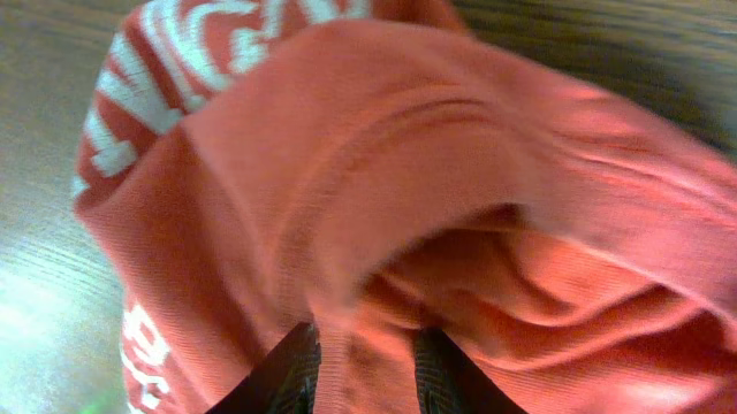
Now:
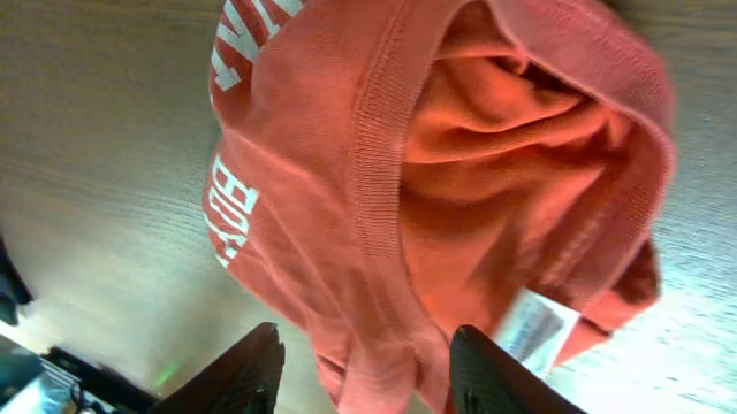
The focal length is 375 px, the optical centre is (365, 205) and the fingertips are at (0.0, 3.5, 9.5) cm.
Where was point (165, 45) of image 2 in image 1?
[45, 64]
